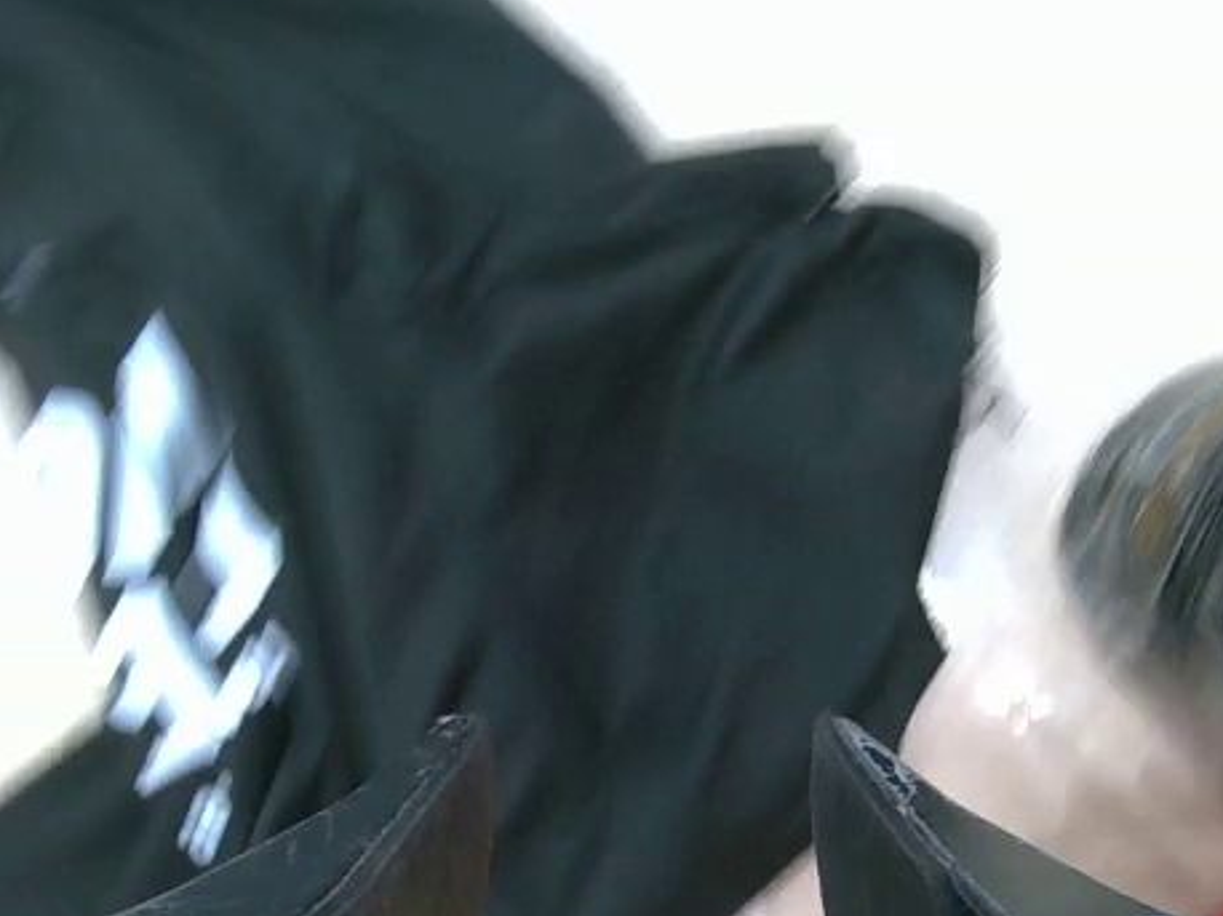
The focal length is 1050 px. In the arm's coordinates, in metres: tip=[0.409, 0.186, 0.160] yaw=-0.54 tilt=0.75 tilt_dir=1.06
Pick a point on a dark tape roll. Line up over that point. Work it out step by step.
Dark tape roll: pixel (1162, 506)
Going straight down, the gripper lands at: (669, 617)
Error right in the picture ≈ 0.116 m
Error up in the picture ≈ 0.031 m
Picture right, in the arm's axes = (cos(yaw), sin(yaw)) = (cos(-0.54), sin(-0.54)) = (0.858, -0.514)
Picture up, in the arm's axes = (-sin(yaw), cos(yaw)) = (0.514, 0.858)
Move = error right × picture right + error up × picture up = 0.116 × (0.858, -0.514) + 0.031 × (0.514, 0.858) = (0.115, -0.033) m
Target = tip + move = (0.409, 0.186) + (0.115, -0.033) = (0.524, 0.153) m
Distance to move = √(0.115² + (-0.033)²) = 0.120 m
Lined up before moving (within 0.02 m)? 0.120 ≥ 0.02, so no
